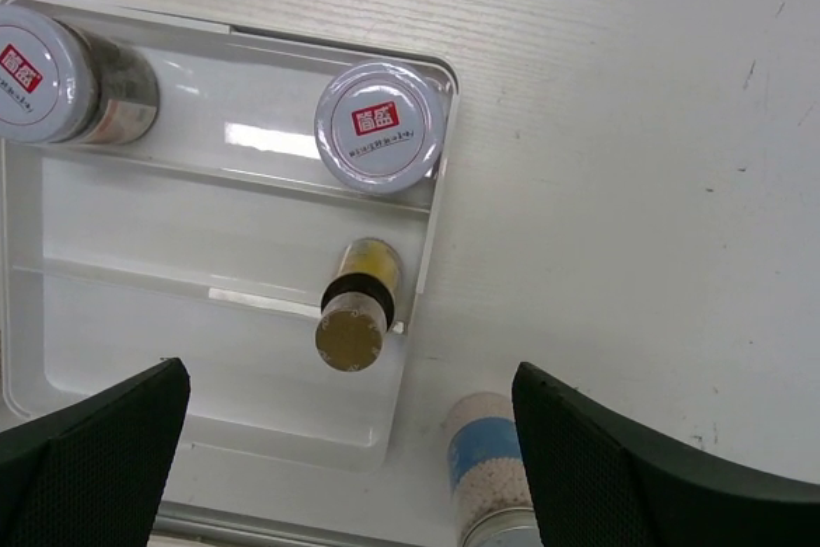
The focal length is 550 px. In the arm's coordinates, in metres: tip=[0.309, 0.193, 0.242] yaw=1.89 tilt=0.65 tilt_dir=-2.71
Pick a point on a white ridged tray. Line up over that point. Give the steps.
White ridged tray: pixel (192, 241)
Spot straight below the gripper: (374, 304)
Gap right in the image ≈ -0.136 m
Gap up in the image ≈ 0.009 m
Image right, in the arm's axes = (cos(yaw), sin(yaw)) = (cos(1.89), sin(1.89)) = (-0.314, 0.949)
Image up, in the arm's axes = (-sin(yaw), cos(yaw)) = (-0.949, -0.314)
Move = gap right * image right + gap up * image up = -0.136 * (-0.314, 0.949) + 0.009 * (-0.949, -0.314) = (0.034, -0.132) m
New position = tip + move = (0.309, 0.193) + (0.034, -0.132) = (0.343, 0.061) m
Distance to move = sqrt(0.034^2 + (-0.132)^2) = 0.136 m
Lined up before moving (within 0.02 m)? 0.136 >= 0.02, so no
